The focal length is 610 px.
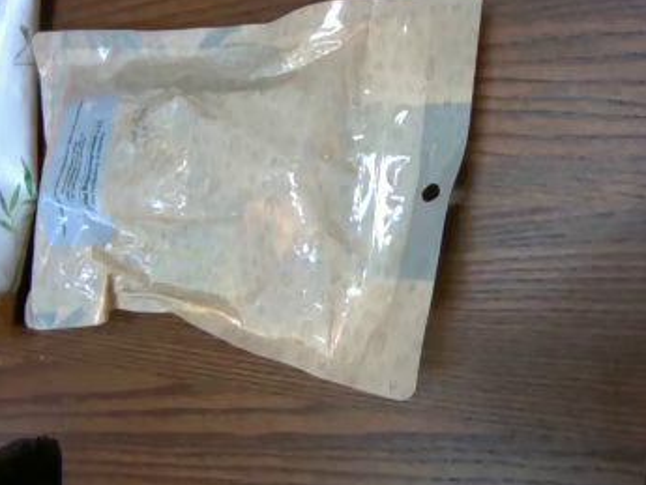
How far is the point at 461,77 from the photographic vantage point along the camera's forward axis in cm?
24.2

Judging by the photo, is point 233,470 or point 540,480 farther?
point 233,470

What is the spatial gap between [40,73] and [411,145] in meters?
0.208

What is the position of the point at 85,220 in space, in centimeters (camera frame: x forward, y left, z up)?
(30.3, 11.7, 1.1)

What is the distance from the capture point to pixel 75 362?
0.335 meters

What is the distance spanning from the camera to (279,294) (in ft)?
0.868

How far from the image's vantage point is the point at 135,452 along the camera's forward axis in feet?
1.047

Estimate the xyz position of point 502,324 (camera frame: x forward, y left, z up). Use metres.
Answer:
(0.245, -0.074, -0.034)

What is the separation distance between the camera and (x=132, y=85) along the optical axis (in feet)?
1.041

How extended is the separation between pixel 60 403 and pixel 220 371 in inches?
4.19

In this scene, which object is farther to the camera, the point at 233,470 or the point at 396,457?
the point at 233,470

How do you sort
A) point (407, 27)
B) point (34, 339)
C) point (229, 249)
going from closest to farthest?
point (407, 27), point (229, 249), point (34, 339)

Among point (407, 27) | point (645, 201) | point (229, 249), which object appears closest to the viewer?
point (645, 201)

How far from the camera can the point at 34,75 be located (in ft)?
1.084

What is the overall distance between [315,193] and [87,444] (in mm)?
195

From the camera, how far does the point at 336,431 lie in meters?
0.274

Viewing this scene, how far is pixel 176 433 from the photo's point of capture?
309 mm

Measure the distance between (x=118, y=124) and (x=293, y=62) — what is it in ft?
0.313

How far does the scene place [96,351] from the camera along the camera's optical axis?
0.329 m

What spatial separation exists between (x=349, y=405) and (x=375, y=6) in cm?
17.5

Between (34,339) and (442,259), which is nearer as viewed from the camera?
(442,259)

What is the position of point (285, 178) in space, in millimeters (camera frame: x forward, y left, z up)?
(265, 16, 28)

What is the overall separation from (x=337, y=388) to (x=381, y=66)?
0.468 ft
